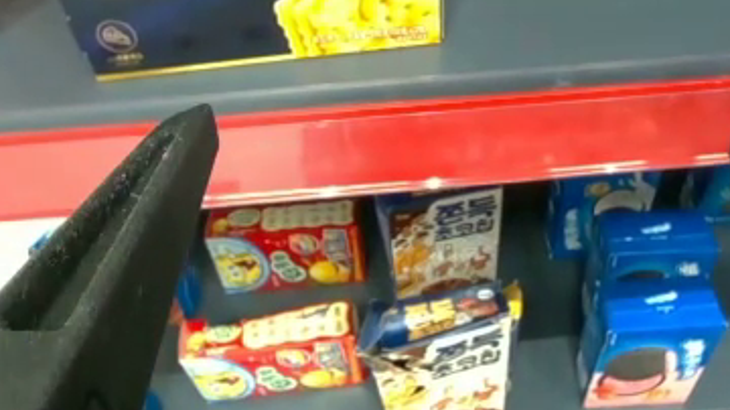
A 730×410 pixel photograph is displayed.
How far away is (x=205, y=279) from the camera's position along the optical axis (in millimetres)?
717

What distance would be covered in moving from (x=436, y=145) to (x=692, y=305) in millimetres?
329

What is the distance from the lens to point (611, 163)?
299 mm

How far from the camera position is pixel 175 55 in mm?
299

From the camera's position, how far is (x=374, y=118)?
0.288 metres

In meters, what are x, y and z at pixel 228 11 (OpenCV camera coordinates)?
(-0.057, -0.083, 0.282)

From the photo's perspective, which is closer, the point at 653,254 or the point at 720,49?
the point at 720,49

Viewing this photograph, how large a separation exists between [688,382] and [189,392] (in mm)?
454

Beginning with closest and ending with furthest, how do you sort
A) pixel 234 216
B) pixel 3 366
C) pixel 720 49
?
pixel 3 366 → pixel 720 49 → pixel 234 216

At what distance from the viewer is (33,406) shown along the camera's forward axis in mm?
73

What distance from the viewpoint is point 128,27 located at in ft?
0.941

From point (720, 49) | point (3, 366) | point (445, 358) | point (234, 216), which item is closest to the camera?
point (3, 366)

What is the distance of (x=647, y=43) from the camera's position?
11.39 inches

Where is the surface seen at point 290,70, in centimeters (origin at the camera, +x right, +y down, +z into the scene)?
(-3.2, -6.1, 29.9)

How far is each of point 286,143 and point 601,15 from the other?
16.2 centimetres

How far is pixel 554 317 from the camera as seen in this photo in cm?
65.2

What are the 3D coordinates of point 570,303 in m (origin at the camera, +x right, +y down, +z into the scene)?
(0.210, 0.099, 0.659)

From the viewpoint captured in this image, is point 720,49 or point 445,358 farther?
point 445,358

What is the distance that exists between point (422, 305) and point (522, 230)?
0.245 m

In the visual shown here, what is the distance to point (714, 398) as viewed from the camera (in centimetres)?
59.0

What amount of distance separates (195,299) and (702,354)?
48.4cm

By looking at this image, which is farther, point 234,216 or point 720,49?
point 234,216

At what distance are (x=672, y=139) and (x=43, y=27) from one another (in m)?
0.311
